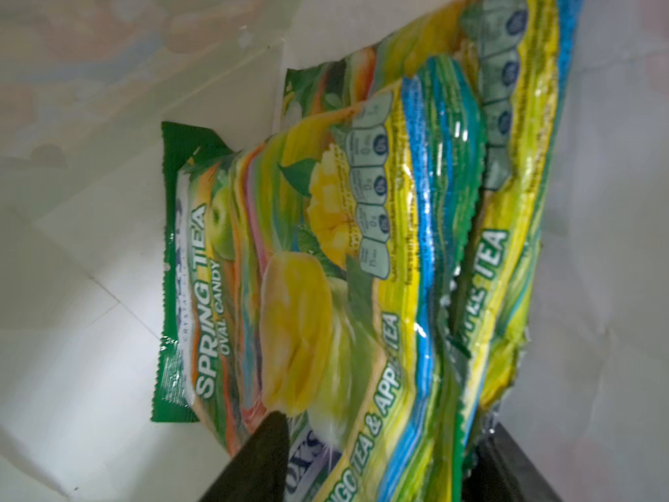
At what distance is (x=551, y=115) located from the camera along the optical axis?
62mm

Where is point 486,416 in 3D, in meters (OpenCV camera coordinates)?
(0.036, 0.037, 0.075)

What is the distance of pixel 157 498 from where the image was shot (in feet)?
0.56

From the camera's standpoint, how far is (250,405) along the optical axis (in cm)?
12.6

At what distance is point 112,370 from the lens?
0.20 metres

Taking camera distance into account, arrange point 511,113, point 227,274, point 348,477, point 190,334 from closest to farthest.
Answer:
point 511,113 → point 348,477 → point 227,274 → point 190,334

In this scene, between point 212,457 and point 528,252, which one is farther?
point 212,457

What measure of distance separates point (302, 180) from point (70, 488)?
0.19 metres

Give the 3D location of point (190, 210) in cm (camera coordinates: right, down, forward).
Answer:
(-6.6, -1.8, 16.5)

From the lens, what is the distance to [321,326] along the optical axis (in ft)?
0.32

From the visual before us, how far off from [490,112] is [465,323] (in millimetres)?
43

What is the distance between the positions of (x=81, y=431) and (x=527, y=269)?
0.764 feet

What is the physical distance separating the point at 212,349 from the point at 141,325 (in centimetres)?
7.8

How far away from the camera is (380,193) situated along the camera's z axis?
3.06 inches

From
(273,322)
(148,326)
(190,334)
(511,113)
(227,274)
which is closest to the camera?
(511,113)

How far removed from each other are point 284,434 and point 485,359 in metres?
0.06

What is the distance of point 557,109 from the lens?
0.203 feet

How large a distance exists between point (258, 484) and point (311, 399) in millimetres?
23

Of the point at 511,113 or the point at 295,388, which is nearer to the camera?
the point at 511,113

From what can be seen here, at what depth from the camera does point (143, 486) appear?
17.4 cm

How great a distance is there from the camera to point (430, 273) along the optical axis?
0.07 m

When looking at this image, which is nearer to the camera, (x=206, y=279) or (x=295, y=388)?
(x=295, y=388)

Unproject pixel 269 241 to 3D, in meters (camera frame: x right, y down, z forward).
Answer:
(-0.022, -0.003, 0.119)
